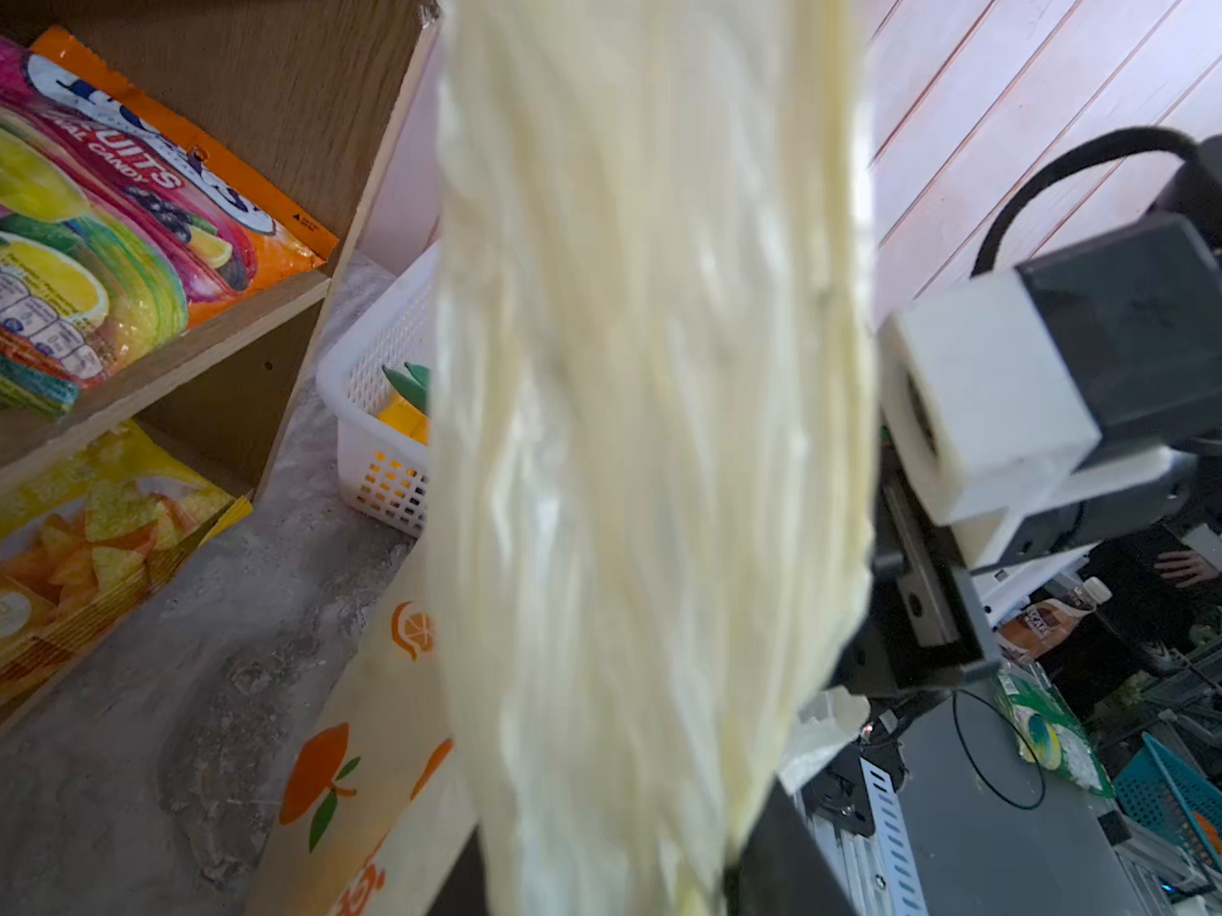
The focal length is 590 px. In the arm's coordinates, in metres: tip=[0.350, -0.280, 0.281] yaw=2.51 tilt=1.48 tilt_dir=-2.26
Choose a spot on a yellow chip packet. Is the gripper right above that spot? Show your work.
Yellow chip packet: pixel (20, 588)
Spot straight below the gripper: below the image
Offset right in the image ≈ -0.177 m
Offset up in the image ≈ 0.130 m
Image right, in the arm's axes = (cos(yaw), sin(yaw)) = (cos(2.51), sin(2.51)) = (-0.807, 0.590)
Image up, in the arm's axes = (-sin(yaw), cos(yaw)) = (-0.590, -0.807)
Move = offset right × image right + offset up × image up = -0.177 × (-0.807, 0.590) + 0.130 × (-0.590, -0.807) = (0.066, -0.209) m
New position = tip + move = (0.350, -0.280) + (0.066, -0.209) = (0.416, -0.489) m
Length of the move = √(0.066² + (-0.209)²) = 0.219 m
Lined up (within 0.02 m)? 0.219 ≥ 0.02, so no
